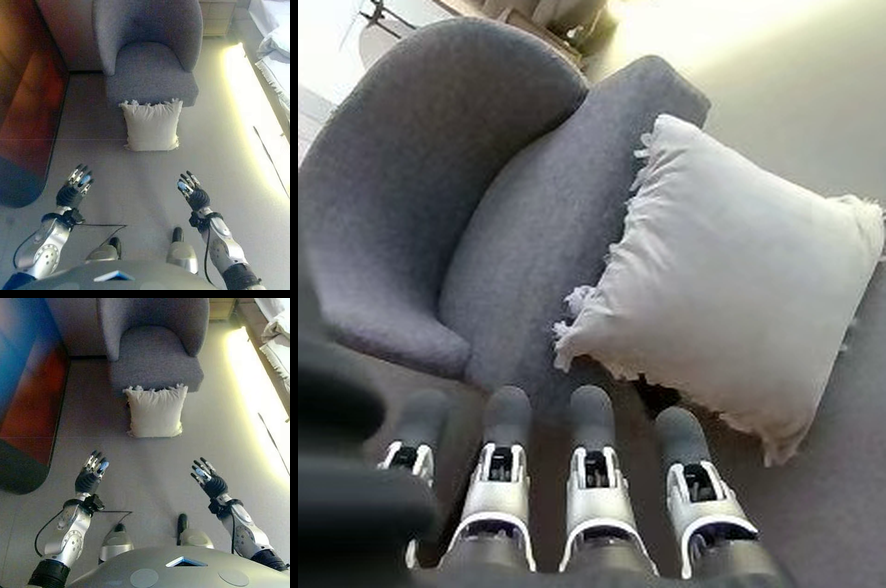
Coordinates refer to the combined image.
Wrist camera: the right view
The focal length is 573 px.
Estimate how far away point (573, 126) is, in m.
1.019
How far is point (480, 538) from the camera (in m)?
0.112
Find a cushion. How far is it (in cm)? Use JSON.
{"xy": [738, 294], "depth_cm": 75.9}
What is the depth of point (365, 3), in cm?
214.6
